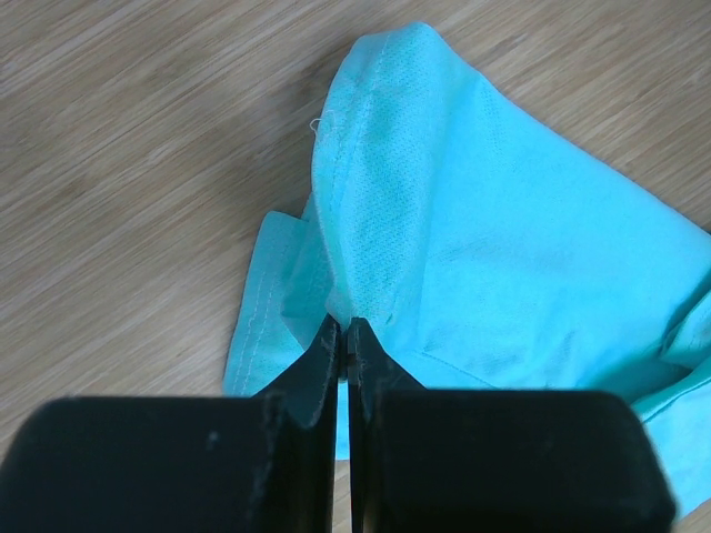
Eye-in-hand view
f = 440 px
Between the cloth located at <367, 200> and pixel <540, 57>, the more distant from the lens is pixel <540, 57>.
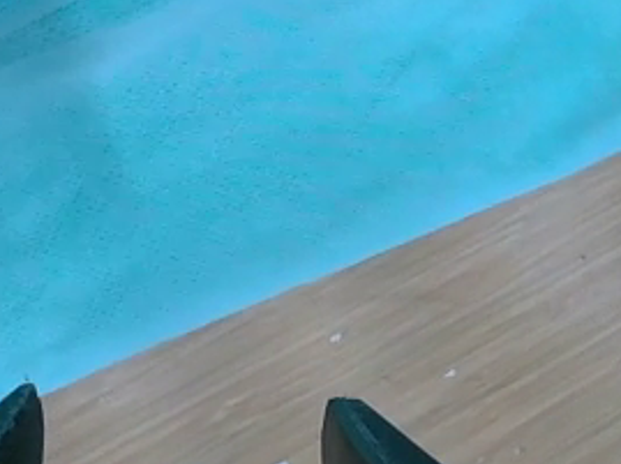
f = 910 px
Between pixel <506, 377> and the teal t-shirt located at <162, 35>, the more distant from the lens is pixel <506, 377>.
